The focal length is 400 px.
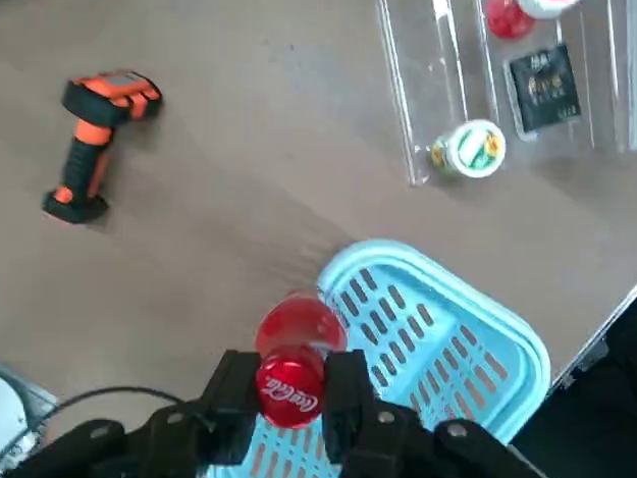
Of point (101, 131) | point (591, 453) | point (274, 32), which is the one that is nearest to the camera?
point (101, 131)

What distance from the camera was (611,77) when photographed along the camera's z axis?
47.7 cm

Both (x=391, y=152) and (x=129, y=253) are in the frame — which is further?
(x=129, y=253)

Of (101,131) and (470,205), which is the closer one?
(101,131)

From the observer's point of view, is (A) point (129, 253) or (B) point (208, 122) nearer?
(B) point (208, 122)

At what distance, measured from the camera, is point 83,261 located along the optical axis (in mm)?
550

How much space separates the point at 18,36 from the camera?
50.4cm

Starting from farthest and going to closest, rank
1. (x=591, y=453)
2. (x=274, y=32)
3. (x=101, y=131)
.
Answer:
(x=591, y=453) → (x=274, y=32) → (x=101, y=131)

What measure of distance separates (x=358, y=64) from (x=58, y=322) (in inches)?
21.63

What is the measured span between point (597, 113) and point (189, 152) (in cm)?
51.8

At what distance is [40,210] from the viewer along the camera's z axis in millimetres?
541

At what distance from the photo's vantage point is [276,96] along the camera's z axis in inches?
19.73

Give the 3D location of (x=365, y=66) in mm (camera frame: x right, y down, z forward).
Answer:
(58, -214, 490)

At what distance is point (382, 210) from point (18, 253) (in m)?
0.511

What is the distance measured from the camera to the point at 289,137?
0.509 m

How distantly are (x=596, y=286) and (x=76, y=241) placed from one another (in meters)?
0.712

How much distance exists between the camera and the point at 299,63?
0.493 metres

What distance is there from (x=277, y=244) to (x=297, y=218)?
1.71 inches

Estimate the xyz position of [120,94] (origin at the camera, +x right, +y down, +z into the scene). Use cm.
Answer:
(-22.3, -16.3, 44.4)

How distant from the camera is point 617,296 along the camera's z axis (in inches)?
20.56

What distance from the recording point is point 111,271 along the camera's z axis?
0.550m

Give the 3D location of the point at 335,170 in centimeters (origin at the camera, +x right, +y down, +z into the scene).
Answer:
(2.2, -8.8, 51.3)

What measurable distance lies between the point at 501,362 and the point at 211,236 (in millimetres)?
384
